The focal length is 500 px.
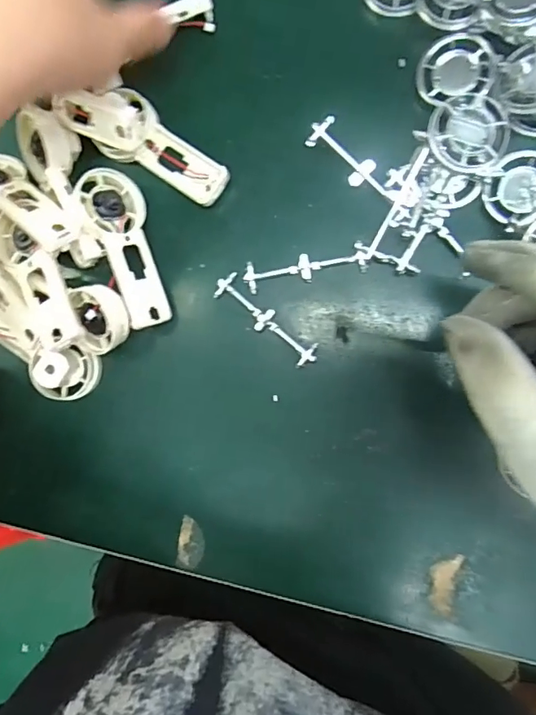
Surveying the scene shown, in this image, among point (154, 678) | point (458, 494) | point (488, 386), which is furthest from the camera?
point (458, 494)

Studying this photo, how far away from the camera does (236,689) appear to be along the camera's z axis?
24.2 centimetres

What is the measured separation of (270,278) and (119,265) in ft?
0.284

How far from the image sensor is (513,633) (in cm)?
26.4

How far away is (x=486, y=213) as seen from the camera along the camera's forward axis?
26.5 centimetres

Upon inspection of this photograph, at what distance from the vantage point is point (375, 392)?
0.281 meters

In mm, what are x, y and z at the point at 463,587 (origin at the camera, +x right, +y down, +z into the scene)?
(108, 127, 275)

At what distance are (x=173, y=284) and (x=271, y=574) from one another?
0.180 metres

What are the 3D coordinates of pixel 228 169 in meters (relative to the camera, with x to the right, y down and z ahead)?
(-0.023, -0.110, 0.290)

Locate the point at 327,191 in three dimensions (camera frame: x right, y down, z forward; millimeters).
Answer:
(34, -96, 289)

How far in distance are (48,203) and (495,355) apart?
25.1 cm

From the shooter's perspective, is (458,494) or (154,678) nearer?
(154,678)

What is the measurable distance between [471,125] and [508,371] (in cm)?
14.1

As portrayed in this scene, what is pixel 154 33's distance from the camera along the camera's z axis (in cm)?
25.3

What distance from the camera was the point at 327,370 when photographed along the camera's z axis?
0.284 m

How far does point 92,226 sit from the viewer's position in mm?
280

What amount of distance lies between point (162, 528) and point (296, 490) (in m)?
0.086

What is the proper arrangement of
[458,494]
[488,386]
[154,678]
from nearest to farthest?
[488,386] < [154,678] < [458,494]

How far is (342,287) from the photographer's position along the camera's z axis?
0.283m

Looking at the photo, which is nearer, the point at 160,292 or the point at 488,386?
the point at 488,386

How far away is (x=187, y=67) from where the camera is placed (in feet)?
0.972

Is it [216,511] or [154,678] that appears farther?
[216,511]

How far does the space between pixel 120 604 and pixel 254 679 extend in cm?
22.4
